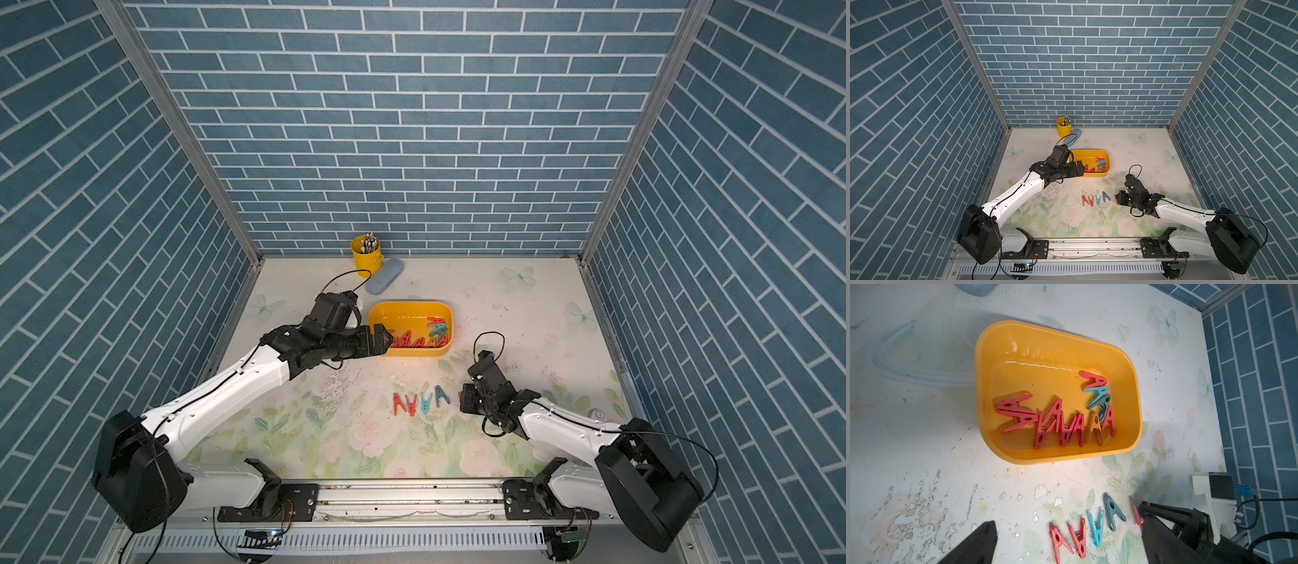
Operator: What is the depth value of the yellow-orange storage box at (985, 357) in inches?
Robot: 7.5 inches.
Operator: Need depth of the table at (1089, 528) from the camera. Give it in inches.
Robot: 11.0 inches.
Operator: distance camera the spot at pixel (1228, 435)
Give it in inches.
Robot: 21.0 inches.
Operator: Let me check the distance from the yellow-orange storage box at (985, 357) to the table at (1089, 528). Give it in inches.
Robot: 11.6 inches.
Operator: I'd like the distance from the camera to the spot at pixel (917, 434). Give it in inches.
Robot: 7.5 inches.
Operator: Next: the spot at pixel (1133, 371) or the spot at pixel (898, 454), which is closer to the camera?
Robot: The spot at pixel (898, 454).
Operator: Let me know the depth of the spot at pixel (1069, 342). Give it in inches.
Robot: 9.3 inches.
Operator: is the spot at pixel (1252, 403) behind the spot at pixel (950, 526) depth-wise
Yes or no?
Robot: Yes.
